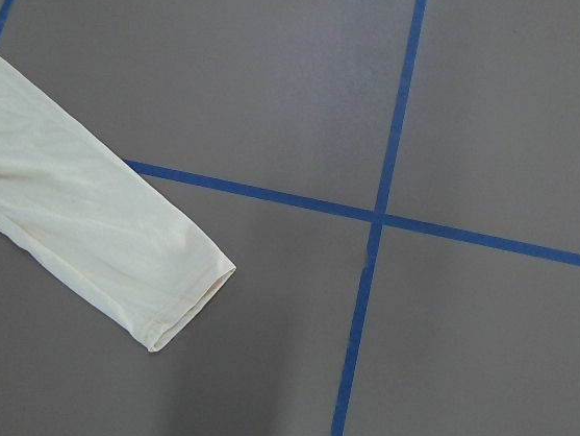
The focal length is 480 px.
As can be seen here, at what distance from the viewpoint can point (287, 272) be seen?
1.362ft

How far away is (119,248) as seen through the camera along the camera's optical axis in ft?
1.389

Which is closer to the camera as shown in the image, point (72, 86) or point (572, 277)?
point (572, 277)

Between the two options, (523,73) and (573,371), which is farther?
(523,73)

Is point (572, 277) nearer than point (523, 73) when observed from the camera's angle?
Yes

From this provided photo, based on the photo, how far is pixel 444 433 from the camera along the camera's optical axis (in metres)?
0.382

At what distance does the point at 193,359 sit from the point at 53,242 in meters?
0.162

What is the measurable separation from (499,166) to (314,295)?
0.201 m

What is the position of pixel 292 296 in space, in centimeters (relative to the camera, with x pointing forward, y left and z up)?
(41.1, -0.2, -6.7)

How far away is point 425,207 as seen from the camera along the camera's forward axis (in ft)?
1.386

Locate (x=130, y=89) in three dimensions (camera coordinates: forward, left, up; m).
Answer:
(0.458, 0.151, 0.122)

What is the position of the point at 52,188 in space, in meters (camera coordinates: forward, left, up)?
(0.439, 0.215, 0.027)

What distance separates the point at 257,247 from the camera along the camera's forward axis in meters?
0.421

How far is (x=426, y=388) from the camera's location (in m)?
0.390

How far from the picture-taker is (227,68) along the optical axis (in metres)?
0.459

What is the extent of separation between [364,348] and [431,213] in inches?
5.14

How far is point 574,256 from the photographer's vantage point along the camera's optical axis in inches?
16.08

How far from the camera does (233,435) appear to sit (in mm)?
388

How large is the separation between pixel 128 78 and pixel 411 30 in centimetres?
27.4

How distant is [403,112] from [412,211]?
0.307ft
